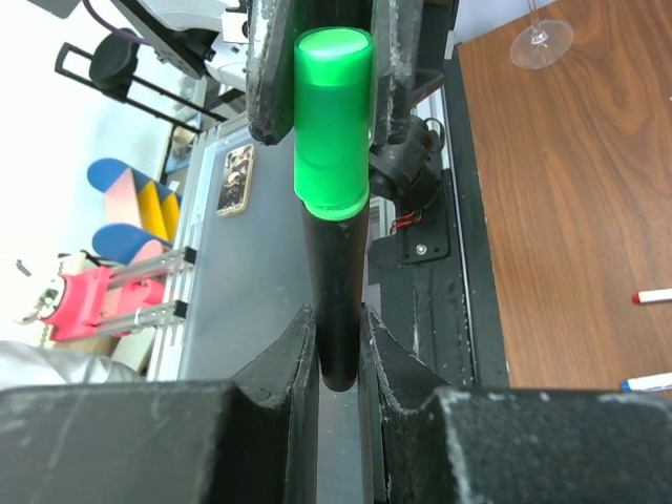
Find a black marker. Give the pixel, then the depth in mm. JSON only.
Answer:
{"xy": [338, 295], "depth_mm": 108}

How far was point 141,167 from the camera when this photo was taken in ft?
8.412

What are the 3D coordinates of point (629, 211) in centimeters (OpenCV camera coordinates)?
(29.9, -4.9, 42.8)

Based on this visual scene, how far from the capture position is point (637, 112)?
458mm

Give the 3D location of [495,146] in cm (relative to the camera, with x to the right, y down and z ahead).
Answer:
(19.9, -14.8, 54.4)

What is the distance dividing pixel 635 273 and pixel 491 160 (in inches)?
8.61

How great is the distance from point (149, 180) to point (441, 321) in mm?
2143

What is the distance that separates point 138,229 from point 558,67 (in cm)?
178.0

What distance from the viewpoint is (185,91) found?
2767mm

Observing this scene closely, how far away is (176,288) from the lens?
0.798m

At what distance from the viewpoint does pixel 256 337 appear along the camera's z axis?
2.111ft

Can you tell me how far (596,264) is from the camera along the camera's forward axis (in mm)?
427

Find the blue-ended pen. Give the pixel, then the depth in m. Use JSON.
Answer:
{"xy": [646, 381], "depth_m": 0.365}

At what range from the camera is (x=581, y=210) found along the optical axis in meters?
0.454

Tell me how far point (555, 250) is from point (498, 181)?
0.391 feet

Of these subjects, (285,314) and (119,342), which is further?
(119,342)

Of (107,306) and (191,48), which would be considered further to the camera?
(107,306)

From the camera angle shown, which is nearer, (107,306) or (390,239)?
(390,239)

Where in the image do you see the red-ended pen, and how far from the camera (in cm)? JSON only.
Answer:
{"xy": [653, 297], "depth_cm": 38.4}

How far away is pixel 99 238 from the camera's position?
71.00 inches

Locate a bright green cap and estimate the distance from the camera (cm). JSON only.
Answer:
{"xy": [333, 117], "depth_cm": 7.6}
